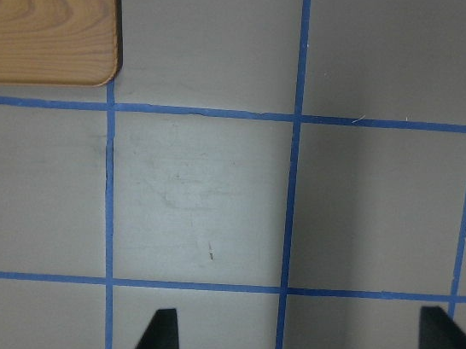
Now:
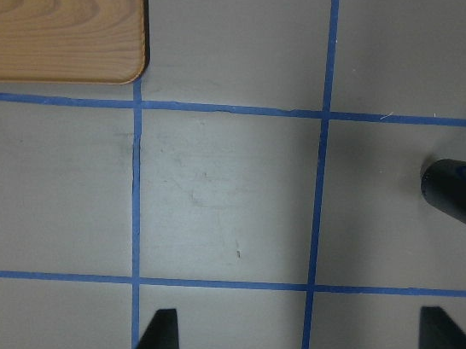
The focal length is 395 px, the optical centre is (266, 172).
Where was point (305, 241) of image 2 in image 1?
[277, 244]
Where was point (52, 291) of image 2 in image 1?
[26, 291]
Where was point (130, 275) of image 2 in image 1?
[103, 276]
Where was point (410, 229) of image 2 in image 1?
[382, 232]
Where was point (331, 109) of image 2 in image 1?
[303, 113]
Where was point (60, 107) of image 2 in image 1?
[34, 109]
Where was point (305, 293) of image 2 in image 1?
[278, 295]
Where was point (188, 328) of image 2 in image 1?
hidden
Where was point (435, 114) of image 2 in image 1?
[407, 118]
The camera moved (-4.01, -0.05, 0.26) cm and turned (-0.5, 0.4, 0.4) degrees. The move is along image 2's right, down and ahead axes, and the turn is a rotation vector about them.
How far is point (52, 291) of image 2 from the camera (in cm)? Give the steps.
In image 1: (26, 291)
Lens distortion: small
Without the rotation = (26, 291) rotated by (0.5, -0.4, -0.4) degrees = (24, 289)
Disparity in x = 24 − 52 = -28 px
Pixels from centre = 24 − 266 = -242 px
Depth = (focal length × move right − pixels from centre × move ahead) / disparity = (395 × (-4.01) − (-242) × 0.26) / (-28) = (-1583.95 − (-62.92)) / (-28) = -1521.03 / (-28) = 54.3 cm
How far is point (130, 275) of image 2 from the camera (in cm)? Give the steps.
In image 1: (103, 276)
Lens distortion: small
Without the rotation = (103, 276) rotated by (0.5, -0.4, -0.4) degrees = (101, 274)
Disparity in x = 101 − 130 = -29 px
Pixels from centre = 101 − 266 = -165 px
Depth = (focal length × move right − pixels from centre × move ahead) / disparity = (395 × (-4.01) − (-165) × 0.26) / (-29) = (-1583.95 − (-42.9)) / (-29) = -1541.05 / (-29) = 53.1 cm
